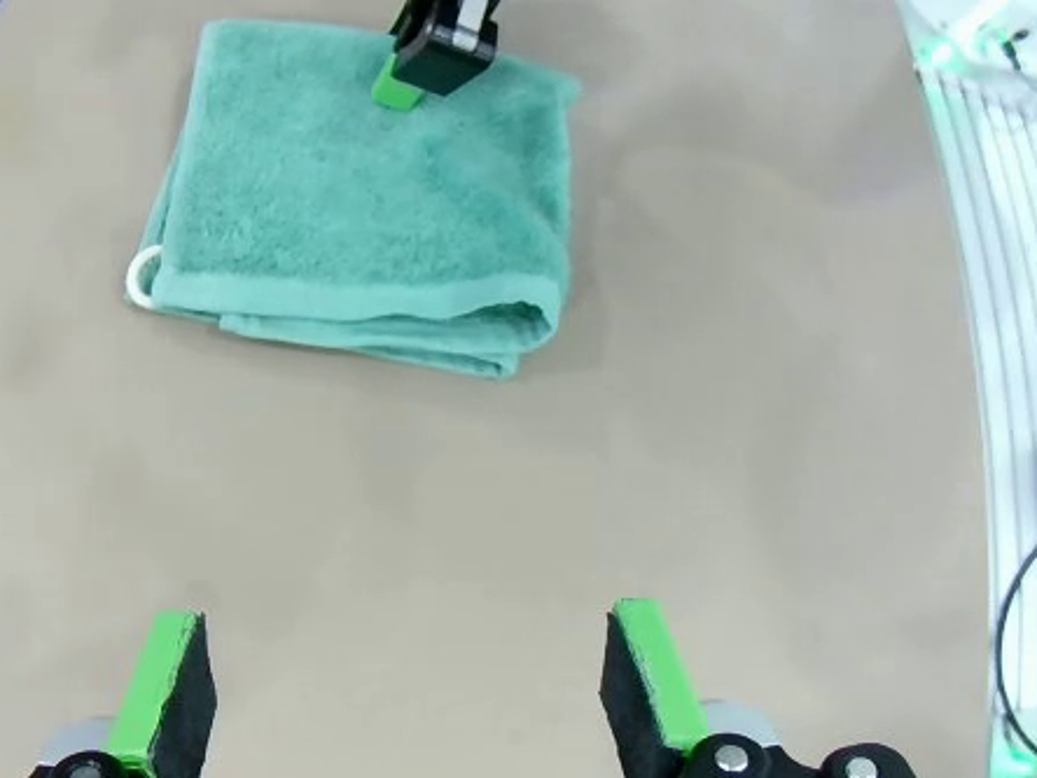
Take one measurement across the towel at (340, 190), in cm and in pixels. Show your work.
True span ≈ 19.2 cm
Edge pixels: (174, 158), (568, 234)
Span in the image = √((568 - 174)² + (234 - 158)²) = 401 px
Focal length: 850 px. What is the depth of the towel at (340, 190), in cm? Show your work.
Distance from the camera = focal length × true span / span in the image = 850 × 19.2 / 401 = 40.7 cm
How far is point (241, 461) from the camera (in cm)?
36.8
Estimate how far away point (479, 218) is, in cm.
39.1
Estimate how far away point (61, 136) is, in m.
0.406
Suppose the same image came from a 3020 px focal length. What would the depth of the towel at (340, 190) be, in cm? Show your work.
Distance from the camera = focal length × true span / span in the image = 3020 × 19.2 / 401 = 144.6 cm
